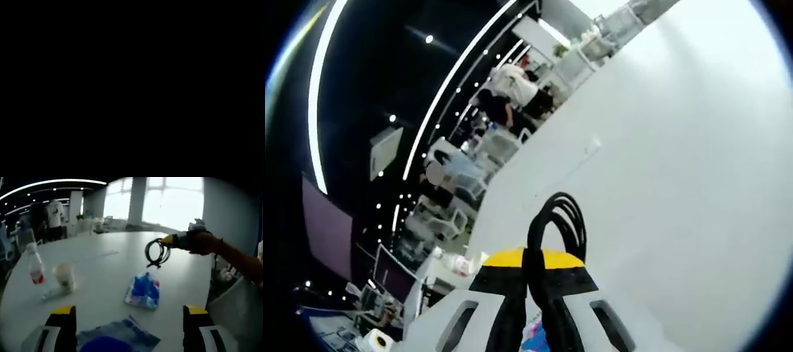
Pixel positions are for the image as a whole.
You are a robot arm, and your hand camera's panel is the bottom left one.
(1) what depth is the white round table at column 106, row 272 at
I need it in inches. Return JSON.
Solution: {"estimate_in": 16}
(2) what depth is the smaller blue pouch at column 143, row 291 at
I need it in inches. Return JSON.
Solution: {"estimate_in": 12}
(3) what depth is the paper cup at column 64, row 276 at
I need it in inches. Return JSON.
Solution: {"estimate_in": 9}
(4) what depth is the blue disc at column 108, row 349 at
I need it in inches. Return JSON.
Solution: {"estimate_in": 5}
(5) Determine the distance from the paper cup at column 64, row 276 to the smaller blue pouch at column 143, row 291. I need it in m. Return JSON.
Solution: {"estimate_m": 0.24}
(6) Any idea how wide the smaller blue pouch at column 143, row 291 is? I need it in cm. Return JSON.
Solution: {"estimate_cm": 10}
